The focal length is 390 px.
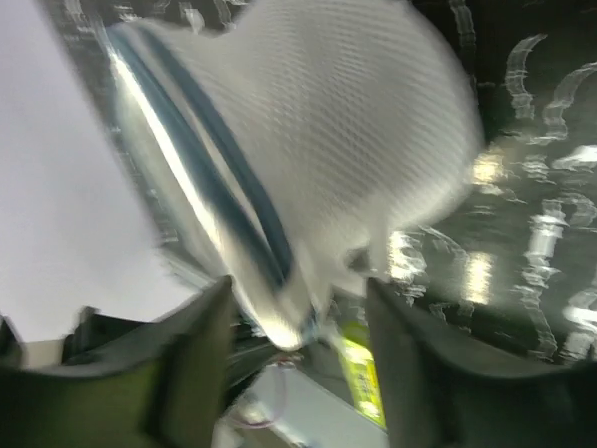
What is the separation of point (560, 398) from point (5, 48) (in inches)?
27.98

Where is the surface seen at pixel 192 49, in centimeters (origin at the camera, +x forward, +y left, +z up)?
(16.1, 4.3, 7.1)

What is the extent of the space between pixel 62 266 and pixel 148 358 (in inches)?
28.37

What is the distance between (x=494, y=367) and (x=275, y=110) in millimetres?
131

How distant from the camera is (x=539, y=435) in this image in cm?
4.2

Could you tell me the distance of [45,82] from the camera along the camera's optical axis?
1.921ft

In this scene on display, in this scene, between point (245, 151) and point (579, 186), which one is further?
point (579, 186)

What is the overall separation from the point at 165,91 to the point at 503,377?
0.154m

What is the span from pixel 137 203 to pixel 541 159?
2.218 ft

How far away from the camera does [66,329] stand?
28.24 inches

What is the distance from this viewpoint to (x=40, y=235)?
2.103 feet

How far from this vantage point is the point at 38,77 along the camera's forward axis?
1.893 ft

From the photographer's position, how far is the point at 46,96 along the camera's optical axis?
0.591m

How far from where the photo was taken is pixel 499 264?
0.264 metres

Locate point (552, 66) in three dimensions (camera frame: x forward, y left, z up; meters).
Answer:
(0.183, -0.119, 0.074)

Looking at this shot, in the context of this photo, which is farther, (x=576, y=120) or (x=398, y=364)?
(x=576, y=120)

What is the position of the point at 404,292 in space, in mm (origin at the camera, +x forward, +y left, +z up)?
(350, -95, -62)

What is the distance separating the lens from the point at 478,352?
0.252ft

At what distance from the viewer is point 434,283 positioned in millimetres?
318

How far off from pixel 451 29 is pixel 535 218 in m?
0.118

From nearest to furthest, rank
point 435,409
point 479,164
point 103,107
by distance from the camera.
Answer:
point 435,409 < point 479,164 < point 103,107

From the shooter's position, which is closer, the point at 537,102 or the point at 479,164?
the point at 537,102

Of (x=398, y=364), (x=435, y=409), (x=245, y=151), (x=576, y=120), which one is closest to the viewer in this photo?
(x=435, y=409)
